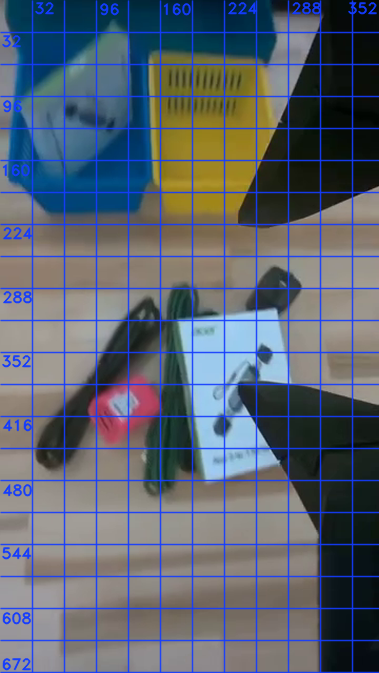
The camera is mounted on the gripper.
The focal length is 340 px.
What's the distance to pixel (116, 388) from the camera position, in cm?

24.8 centimetres

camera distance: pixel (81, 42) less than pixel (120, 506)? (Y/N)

N

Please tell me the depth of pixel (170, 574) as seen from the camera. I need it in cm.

25.0 centimetres

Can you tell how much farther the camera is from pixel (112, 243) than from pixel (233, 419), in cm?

7.7 centimetres

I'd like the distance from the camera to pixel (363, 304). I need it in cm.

33.5 centimetres

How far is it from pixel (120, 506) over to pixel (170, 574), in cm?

6.1 centimetres

